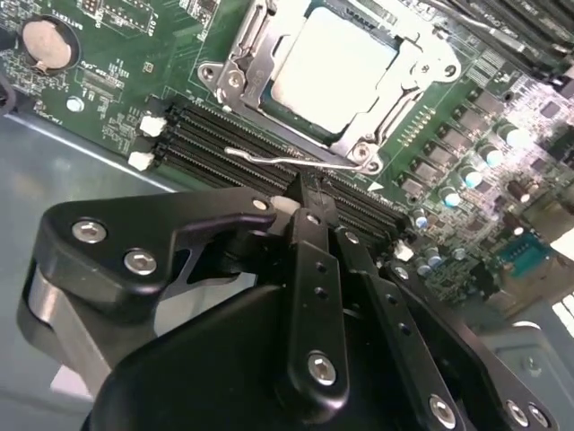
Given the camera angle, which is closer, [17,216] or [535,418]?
[535,418]

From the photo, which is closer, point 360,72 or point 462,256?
point 360,72

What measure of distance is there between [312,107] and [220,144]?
2.00 inches

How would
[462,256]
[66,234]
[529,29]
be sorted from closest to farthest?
[66,234], [529,29], [462,256]

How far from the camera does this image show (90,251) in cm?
6.6

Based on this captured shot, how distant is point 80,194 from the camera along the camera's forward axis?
16.1cm

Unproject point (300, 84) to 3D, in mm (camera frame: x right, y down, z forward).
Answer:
(6, -57, 157)

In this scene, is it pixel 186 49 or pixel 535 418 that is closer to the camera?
pixel 535 418

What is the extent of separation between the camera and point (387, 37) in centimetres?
14.7

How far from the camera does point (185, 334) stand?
0.213 feet

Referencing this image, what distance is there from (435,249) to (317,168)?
0.303 feet

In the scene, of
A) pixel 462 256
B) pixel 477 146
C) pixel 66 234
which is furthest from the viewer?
pixel 462 256

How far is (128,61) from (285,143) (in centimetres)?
8.2

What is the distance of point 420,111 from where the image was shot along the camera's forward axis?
0.554 feet

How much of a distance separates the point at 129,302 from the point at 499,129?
0.588ft

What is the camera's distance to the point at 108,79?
167 millimetres

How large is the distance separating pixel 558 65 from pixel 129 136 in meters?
0.198

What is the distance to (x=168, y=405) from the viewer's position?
5.2cm

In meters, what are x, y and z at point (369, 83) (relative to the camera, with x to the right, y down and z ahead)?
(0.037, -0.058, 0.156)

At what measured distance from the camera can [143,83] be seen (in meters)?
0.167

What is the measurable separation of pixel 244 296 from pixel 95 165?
0.450ft

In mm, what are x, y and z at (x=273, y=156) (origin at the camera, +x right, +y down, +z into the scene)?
(-6, -30, 185)

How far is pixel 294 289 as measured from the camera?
0.080 metres
